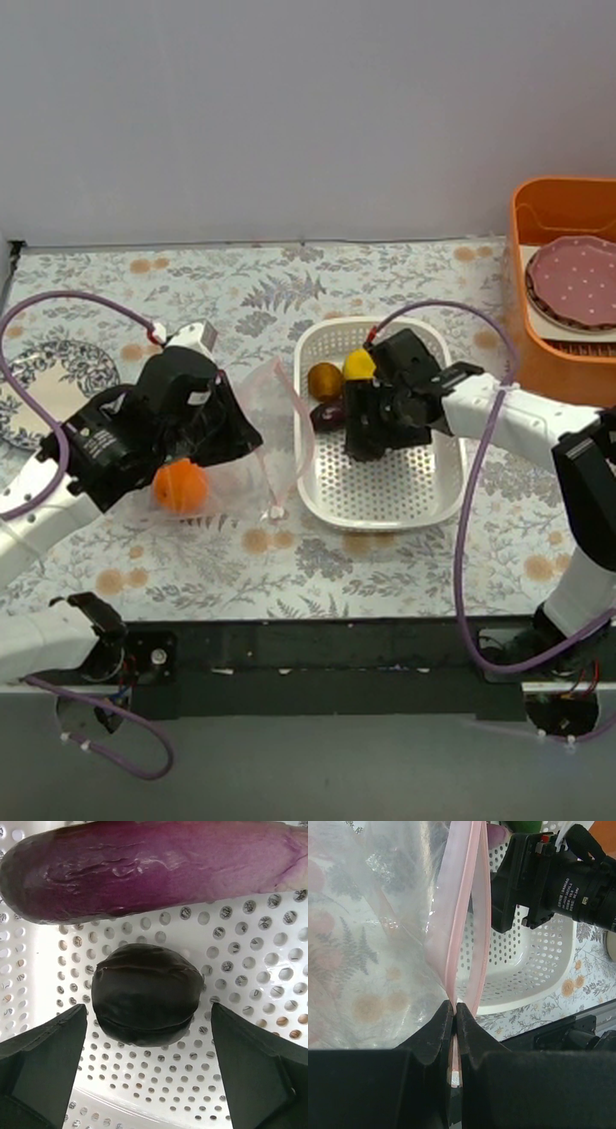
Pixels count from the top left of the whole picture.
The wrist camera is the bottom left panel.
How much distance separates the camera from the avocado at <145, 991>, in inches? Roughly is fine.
4 in
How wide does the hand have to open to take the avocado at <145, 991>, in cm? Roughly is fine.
5 cm
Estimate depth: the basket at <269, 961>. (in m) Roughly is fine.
0.15 m
